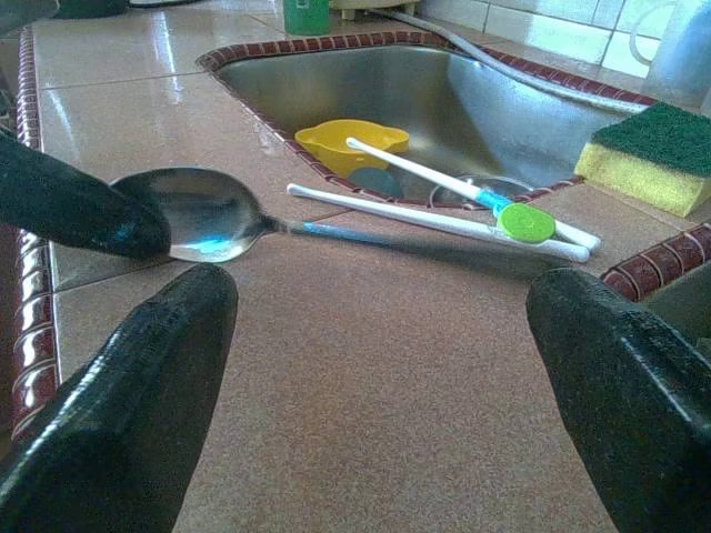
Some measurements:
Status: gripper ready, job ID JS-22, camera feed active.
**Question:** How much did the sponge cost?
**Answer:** Can't tell from the photo.

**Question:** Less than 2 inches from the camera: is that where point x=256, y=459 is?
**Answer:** no

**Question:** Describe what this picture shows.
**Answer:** A gripper's dark fingers are over a tiled counter with a metal spoon, white sticks and a sponge beside a sink holding a yellow bowl.

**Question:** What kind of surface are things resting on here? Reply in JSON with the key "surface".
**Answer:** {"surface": "tiled counter"}

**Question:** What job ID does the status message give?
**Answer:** JS-22

